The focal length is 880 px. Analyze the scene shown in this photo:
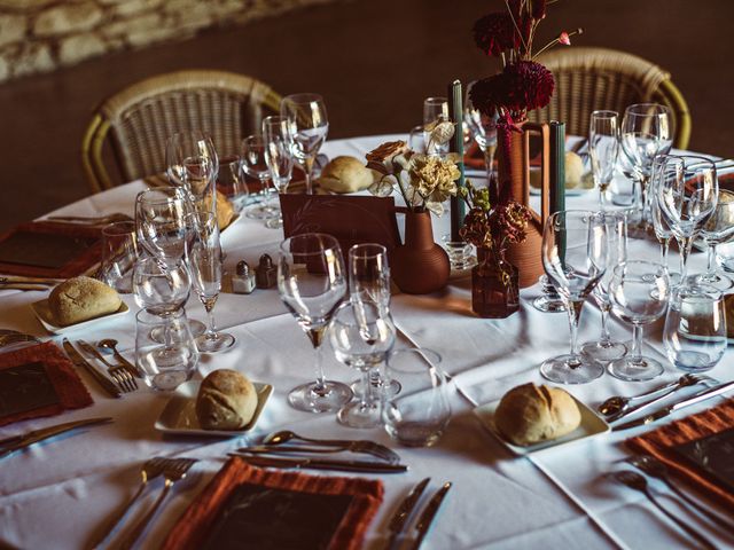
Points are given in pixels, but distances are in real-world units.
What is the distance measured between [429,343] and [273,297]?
1.17 feet

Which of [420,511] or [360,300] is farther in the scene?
[360,300]

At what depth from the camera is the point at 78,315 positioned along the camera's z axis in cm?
162

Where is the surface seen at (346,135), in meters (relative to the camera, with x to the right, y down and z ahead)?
(-0.12, -0.82, 5.18)

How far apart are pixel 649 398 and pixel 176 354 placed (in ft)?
2.48

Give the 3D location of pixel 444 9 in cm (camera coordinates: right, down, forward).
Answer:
(73, -251, 832)

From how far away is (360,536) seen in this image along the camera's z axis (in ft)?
3.43

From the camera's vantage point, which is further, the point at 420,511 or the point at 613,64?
the point at 613,64

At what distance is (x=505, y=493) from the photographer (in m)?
1.11

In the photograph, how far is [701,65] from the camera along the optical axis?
5848mm

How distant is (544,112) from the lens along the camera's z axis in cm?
286

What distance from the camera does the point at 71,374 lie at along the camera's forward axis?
4.78ft

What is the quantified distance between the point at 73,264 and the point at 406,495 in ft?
3.54

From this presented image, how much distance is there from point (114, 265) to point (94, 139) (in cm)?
102

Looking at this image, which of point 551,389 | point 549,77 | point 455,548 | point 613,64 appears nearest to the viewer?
point 455,548

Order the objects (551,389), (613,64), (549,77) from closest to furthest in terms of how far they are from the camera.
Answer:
1. (551,389)
2. (549,77)
3. (613,64)

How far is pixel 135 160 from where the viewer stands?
281cm

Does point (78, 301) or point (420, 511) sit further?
point (78, 301)

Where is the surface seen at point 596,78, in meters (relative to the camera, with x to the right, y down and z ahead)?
(0.73, -0.63, 2.81)

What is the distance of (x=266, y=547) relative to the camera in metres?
1.03

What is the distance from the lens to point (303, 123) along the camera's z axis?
2064 mm

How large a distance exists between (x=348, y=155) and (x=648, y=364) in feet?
4.07

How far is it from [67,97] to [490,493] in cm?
596
